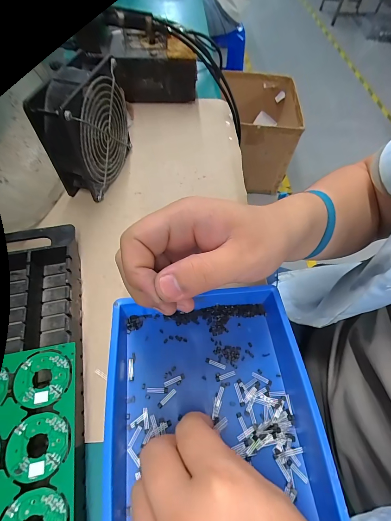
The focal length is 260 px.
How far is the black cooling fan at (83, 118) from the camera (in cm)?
31.2
